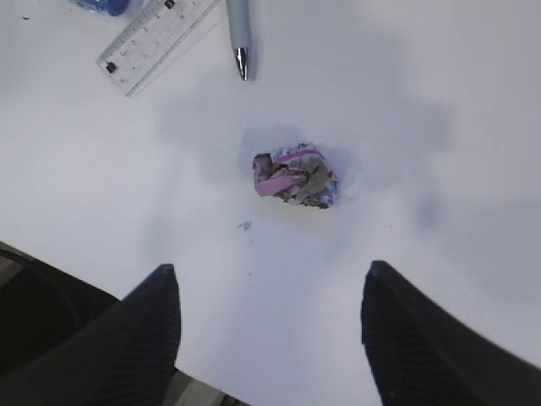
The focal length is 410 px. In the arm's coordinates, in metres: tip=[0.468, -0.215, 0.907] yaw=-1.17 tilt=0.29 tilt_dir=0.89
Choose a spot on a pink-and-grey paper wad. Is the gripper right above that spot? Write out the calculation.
Pink-and-grey paper wad: at (292, 176)
Where the gripper would land: (290, 203)
Gap right in the picture ≈ 0.001 m
Gap up in the picture ≈ 0.015 m
Picture right, in the arm's axes = (cos(yaw), sin(yaw)) = (cos(-1.17), sin(-1.17)) = (0.390, -0.921)
Picture up, in the arm's axes = (-sin(yaw), cos(yaw)) = (0.921, 0.390)
Move = gap right × picture right + gap up × picture up = 0.001 × (0.390, -0.921) + 0.015 × (0.921, 0.390) = (0.014, 0.005) m
New position = tip + move = (0.468, -0.215) + (0.014, 0.005) = (0.482, -0.210) m
Length of the move = √(0.014² + 0.005²) = 0.015 m
Lined up (within 0.02 m)? 0.015 < 0.02, so yes
